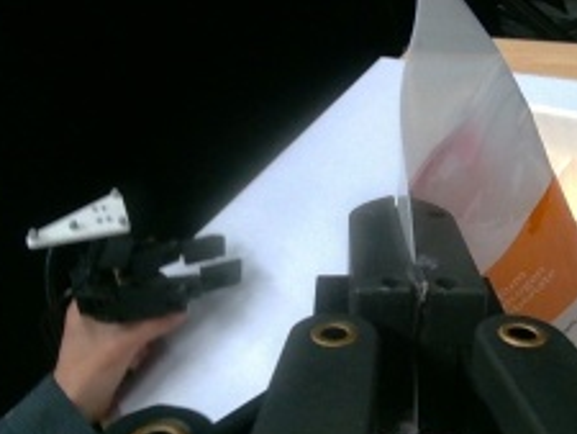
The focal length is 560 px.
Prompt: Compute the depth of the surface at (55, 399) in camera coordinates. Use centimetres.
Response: Approx. 46.3 centimetres.

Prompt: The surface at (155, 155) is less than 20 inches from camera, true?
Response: Nope.

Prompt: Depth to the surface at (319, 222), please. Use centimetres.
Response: Approx. 55.3 centimetres.

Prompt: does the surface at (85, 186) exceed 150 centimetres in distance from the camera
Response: Nope.

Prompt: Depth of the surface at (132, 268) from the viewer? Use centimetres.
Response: Approx. 49.9 centimetres.

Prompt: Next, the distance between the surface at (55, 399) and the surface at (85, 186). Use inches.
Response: Approx. 26.7 inches.

